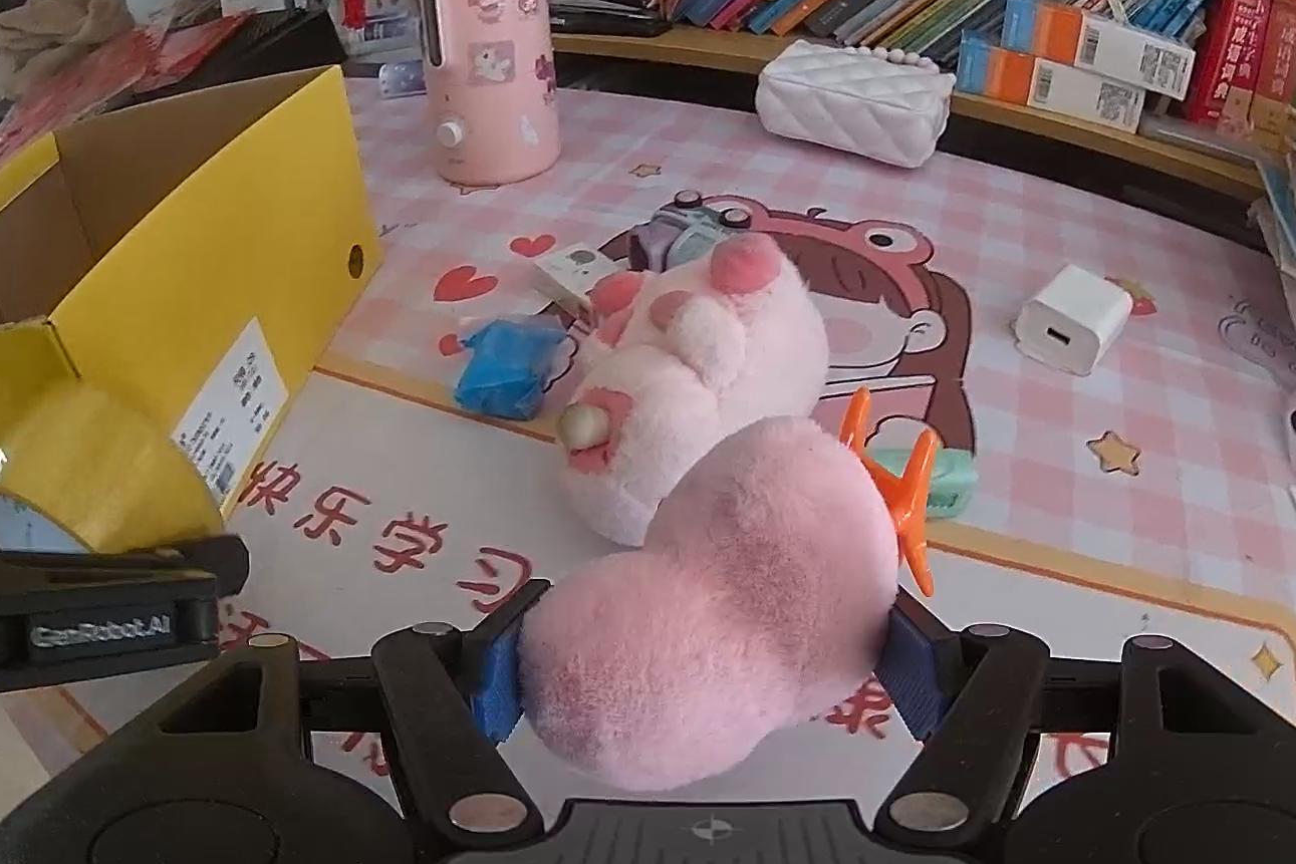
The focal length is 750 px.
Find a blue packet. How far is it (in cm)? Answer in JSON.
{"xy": [502, 368], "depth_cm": 28.3}
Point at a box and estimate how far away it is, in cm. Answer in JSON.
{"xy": [182, 273], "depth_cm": 21.5}
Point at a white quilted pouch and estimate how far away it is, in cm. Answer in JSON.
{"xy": [850, 101], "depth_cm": 44.1}
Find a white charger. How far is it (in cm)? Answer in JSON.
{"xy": [1070, 332], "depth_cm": 31.5}
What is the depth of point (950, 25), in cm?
51.3
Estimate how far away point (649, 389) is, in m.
0.217
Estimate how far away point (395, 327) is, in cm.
33.8
